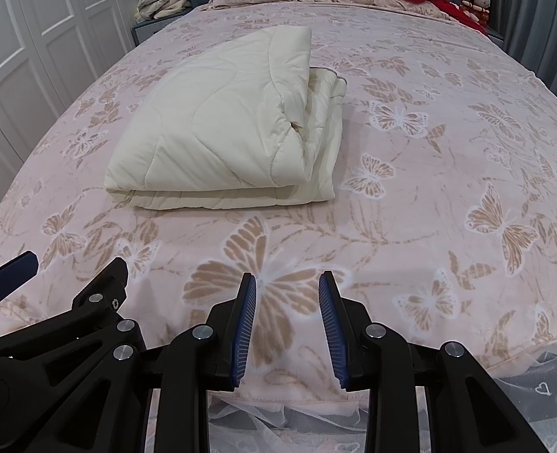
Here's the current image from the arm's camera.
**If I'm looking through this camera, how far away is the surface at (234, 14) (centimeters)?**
90.9 cm

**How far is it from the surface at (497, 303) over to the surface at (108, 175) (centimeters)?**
45.0 cm

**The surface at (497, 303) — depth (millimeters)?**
202 mm

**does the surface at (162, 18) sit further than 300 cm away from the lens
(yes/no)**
no

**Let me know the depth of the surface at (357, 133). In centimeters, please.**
36.1 cm

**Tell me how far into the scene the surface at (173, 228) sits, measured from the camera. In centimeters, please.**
28.9 cm

